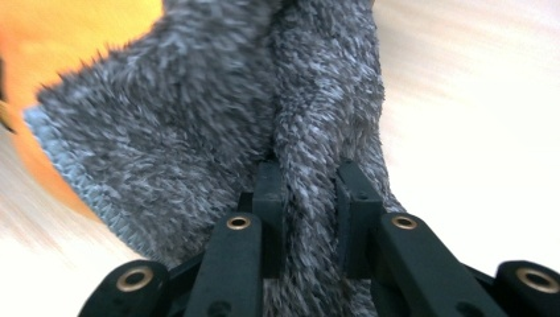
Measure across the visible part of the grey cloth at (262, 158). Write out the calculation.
Physical span ≈ 11.1 cm
Edge pixels: (49, 158), (382, 158)
Apparent span = 382 − 49 = 333 px
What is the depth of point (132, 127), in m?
0.088
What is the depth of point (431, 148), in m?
0.194
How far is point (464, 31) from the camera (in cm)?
26.0
